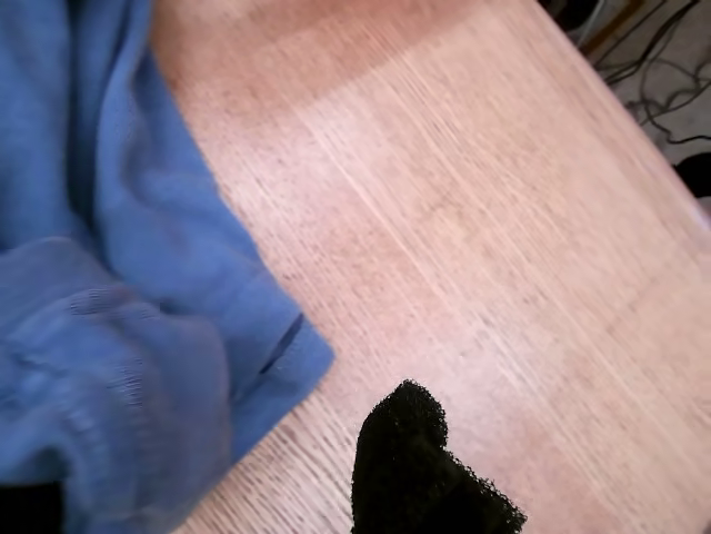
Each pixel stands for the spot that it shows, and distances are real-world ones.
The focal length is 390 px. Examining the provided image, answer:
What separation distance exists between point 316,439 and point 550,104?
0.218 meters

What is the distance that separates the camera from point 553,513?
0.168 m

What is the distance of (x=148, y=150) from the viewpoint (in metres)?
0.157

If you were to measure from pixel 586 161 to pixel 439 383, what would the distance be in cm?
15.2

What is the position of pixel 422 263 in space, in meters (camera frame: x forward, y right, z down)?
(0.184, 0.034, 0.000)

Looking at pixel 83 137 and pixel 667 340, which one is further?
pixel 667 340

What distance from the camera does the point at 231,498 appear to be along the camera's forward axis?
146 millimetres

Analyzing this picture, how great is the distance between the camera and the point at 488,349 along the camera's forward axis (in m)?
0.181

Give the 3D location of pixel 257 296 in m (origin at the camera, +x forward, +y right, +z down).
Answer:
(0.145, -0.036, 0.013)

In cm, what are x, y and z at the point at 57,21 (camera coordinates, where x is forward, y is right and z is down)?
(13.9, -10.8, -8.8)

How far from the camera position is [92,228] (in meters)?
0.141

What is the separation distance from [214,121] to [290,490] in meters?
0.162

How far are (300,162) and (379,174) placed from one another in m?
0.039

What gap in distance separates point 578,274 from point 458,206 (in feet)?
0.239

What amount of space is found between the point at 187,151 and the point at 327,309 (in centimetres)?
9.2

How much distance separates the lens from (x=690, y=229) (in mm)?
223

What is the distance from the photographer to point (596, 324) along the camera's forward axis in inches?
7.70

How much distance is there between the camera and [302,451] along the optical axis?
0.155 metres

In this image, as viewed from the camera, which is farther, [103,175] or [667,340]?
[667,340]

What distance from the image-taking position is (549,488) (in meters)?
0.170
